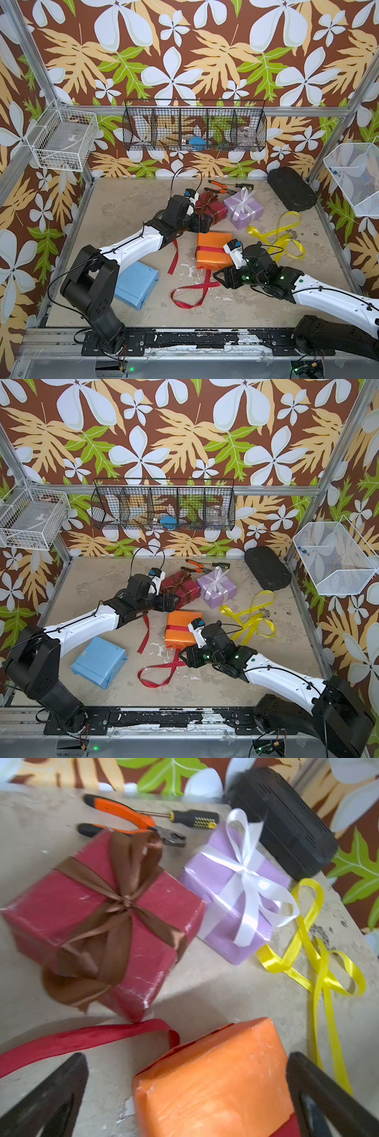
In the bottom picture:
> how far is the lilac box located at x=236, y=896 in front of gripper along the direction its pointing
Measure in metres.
0.189 m
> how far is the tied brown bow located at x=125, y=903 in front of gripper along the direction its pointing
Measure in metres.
0.123 m
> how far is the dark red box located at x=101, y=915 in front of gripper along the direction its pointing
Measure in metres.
0.107 m
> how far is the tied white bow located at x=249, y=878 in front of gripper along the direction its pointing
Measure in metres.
0.209 m
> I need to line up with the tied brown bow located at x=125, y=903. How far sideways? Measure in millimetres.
left 58 mm
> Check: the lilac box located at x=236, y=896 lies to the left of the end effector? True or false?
false
